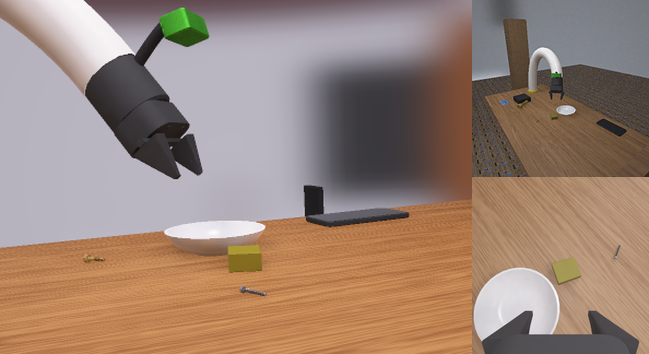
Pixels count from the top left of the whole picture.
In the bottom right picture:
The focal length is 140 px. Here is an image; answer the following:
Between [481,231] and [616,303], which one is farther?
[481,231]

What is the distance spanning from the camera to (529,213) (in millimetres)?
275

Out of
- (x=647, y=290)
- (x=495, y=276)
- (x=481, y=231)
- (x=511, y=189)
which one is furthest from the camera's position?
(x=511, y=189)

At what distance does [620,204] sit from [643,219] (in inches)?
2.10

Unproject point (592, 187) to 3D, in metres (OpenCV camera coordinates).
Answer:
(0.066, -0.162, 0.294)

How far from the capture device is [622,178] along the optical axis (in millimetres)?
302

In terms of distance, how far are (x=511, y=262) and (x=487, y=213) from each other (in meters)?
0.114

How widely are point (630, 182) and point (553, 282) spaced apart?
26.4cm

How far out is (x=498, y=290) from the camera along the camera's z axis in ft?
0.733

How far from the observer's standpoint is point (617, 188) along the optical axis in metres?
0.295

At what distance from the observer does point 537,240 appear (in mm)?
259

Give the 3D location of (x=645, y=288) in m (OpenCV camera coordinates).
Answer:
(0.142, 0.039, 0.239)

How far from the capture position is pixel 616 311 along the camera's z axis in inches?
8.99

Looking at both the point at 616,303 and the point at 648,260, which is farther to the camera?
the point at 648,260

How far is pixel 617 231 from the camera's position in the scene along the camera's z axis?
0.267 m

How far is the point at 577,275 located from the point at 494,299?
135 mm

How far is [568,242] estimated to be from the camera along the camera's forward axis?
0.260 meters
